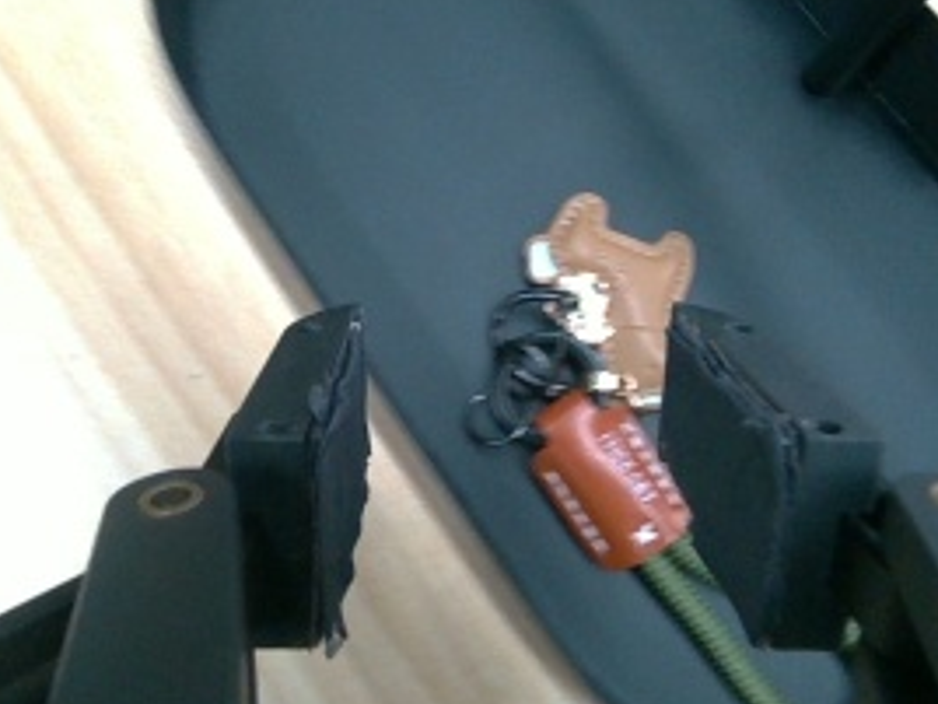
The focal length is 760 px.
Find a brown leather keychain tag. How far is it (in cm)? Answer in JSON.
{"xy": [603, 474], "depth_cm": 17.3}
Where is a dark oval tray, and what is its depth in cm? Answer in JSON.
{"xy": [453, 64], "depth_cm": 20.7}
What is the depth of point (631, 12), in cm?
20.8
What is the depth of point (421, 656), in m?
0.177
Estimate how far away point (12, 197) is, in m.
0.202
